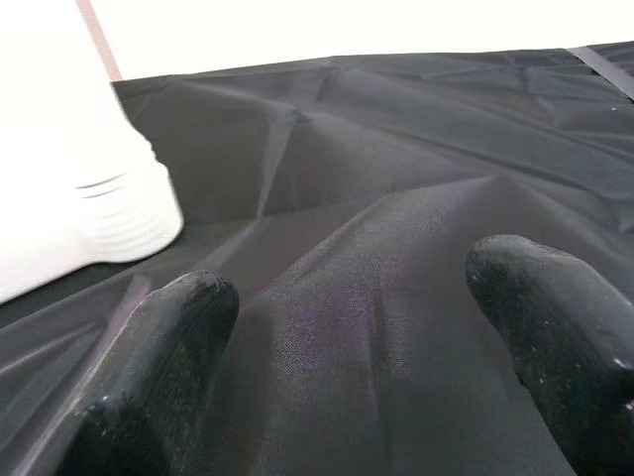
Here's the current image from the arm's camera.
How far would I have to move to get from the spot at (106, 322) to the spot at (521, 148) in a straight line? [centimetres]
Somewhere around 21.2 centimetres.
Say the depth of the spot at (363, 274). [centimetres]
Roughly 13.5 centimetres from the viewpoint.
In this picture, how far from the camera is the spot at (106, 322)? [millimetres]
The depth is 134 millimetres.
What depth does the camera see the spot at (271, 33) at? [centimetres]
Approximately 43.0 centimetres.
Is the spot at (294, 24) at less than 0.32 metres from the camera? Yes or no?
no
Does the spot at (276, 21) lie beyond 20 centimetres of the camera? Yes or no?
yes
